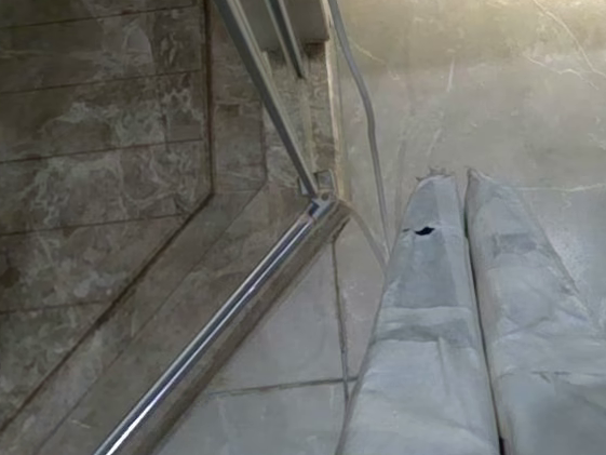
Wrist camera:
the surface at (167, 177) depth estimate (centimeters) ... 73.7
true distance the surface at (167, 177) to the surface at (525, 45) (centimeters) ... 40.1
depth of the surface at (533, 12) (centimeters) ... 73.5
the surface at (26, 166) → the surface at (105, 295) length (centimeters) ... 16.3
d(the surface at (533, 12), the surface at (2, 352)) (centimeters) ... 63.6
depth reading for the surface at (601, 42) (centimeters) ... 71.4
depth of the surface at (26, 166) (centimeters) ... 75.4
